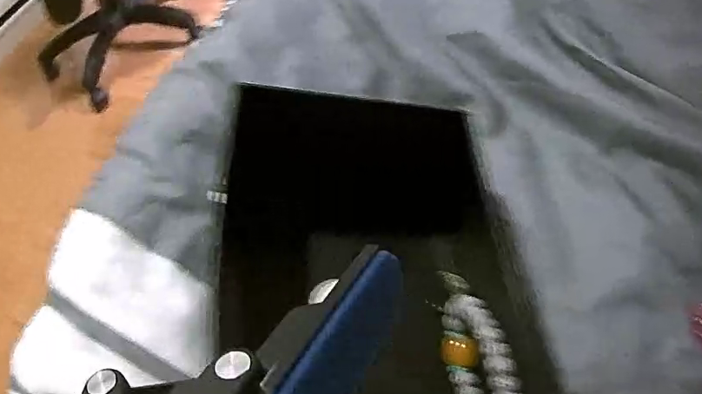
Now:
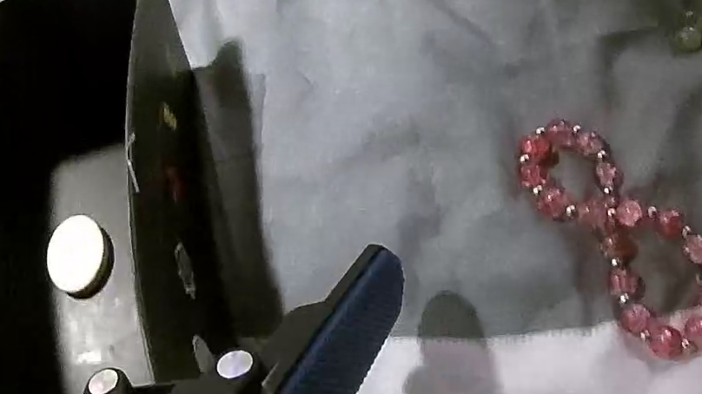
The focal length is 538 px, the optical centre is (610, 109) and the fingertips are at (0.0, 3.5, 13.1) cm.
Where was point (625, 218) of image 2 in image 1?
out of view
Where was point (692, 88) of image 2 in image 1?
out of view
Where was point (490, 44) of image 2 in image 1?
[682, 251]
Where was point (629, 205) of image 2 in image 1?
out of view
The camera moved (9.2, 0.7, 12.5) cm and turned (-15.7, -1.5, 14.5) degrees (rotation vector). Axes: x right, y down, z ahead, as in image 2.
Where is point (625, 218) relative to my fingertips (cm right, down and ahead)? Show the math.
Match in image 1: out of view, so can't triangulate
Depth by eye: about 13.5 cm
Right of the camera = (x - centre x) * depth / focal length = (625 - 610) * 13.5 / 538 = 0.4 cm
Down from the camera = (y - centre y) * depth / focal length = (218 - 109) * 13.5 / 538 = 2.7 cm
From the fingertips = (right, down, depth) - fingertips = (0.4, 2.7, 13.5) - (0.0, 3.5, 13.1) = (0.4, -0.8, 0.4) cm
Between the fingers? maybe
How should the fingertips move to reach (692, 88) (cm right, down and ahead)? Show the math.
Match in image 1: out of view, so can't triangulate
Depth by eye: about 16.0 cm
Right of the camera = (x - centre x) * depth / focal length = (692 - 610) * 16.0 / 538 = 2.4 cm
Down from the camera = (y - centre y) * depth / focal length = (88 - 109) * 16.0 / 538 = -0.6 cm
From the fingertips = (right, down, depth) - fingertips = (2.4, -0.6, 16.0) - (0.0, 3.5, 13.1) = (2.4, -4.1, 2.9) cm
Between the fingers? no
